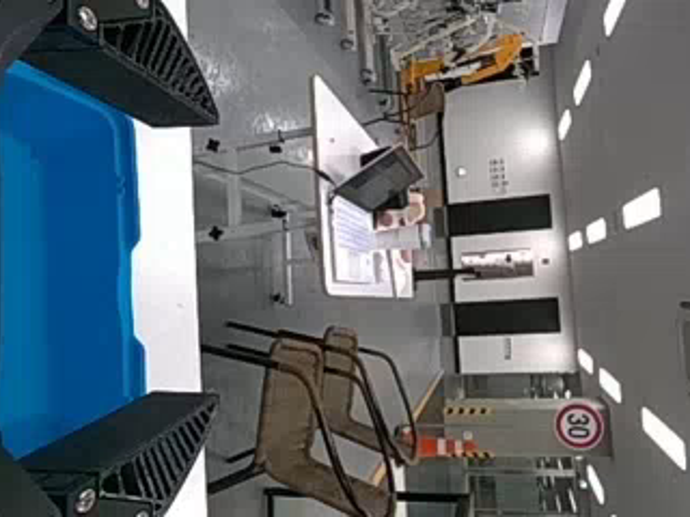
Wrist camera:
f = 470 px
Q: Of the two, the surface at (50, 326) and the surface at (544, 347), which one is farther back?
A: Seen from the camera, of the surface at (50, 326) and the surface at (544, 347) the further one is the surface at (544, 347).
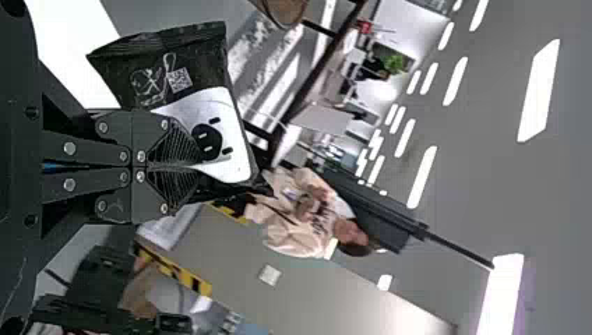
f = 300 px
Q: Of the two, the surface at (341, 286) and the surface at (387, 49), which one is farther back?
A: Seen from the camera, of the surface at (341, 286) and the surface at (387, 49) the further one is the surface at (387, 49).
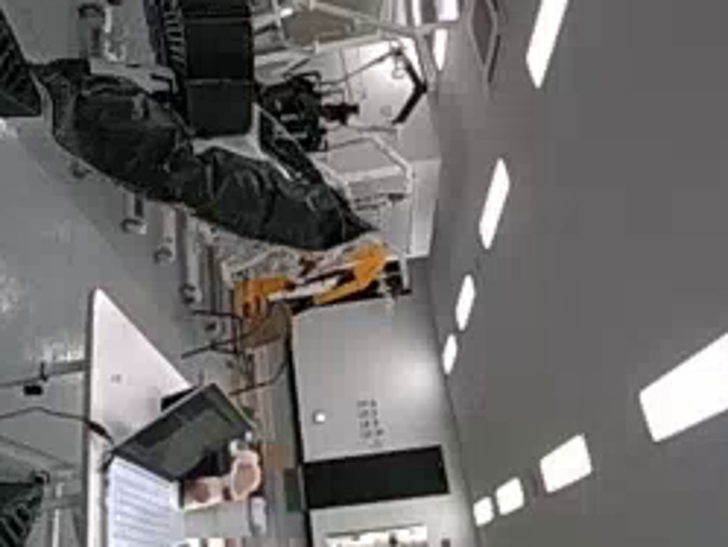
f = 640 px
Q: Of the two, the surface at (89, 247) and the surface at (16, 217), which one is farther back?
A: Seen from the camera, of the surface at (89, 247) and the surface at (16, 217) the further one is the surface at (89, 247).
